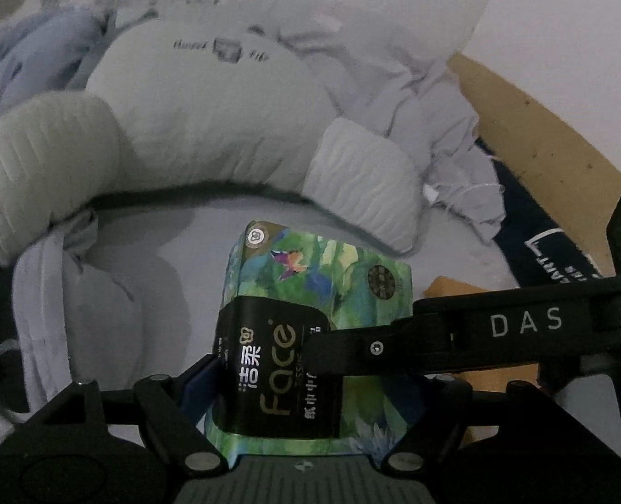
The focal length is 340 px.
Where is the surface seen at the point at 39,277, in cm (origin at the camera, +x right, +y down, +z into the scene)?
(-24.2, 1.7, 23.5)

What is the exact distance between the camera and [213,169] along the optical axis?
499mm

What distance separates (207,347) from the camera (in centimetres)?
39.2

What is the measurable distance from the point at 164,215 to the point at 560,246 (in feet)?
3.087

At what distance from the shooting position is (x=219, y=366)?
0.126 meters

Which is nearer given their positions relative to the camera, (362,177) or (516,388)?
(516,388)

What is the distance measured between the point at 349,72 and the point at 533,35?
0.856m

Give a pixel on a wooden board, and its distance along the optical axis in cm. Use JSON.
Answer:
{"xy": [548, 150], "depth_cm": 92.2}

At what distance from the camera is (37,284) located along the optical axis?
23.0cm

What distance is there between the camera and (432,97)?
957 mm

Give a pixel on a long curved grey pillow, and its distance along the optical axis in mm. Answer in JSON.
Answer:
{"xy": [204, 128], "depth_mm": 444}

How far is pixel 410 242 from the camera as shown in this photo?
0.595 m

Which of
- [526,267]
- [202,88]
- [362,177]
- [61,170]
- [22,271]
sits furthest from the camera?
[526,267]

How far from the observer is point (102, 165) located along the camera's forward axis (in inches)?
14.46

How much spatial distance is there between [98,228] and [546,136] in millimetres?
1279

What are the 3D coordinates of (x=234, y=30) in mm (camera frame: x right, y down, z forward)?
(-131, -391, 499)

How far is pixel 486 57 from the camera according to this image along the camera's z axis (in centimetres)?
112.4

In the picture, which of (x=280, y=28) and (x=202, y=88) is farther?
(x=280, y=28)

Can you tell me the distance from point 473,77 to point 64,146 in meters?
1.409
